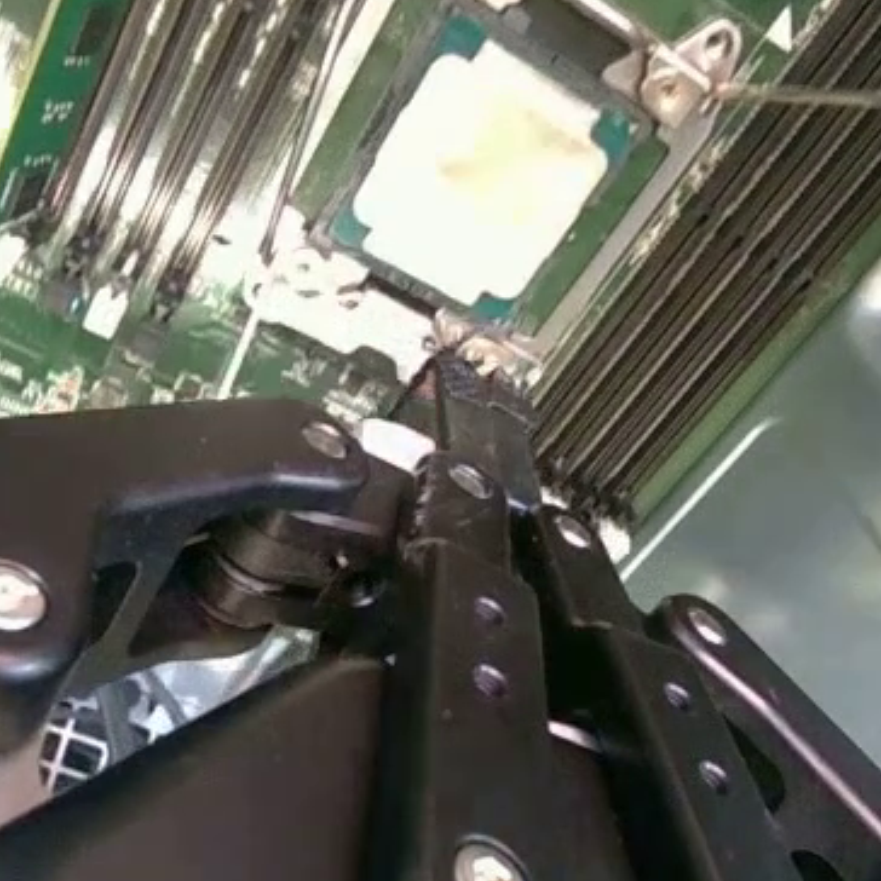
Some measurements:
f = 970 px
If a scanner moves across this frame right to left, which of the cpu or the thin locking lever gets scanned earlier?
the thin locking lever
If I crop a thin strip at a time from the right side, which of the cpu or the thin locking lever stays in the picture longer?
the cpu
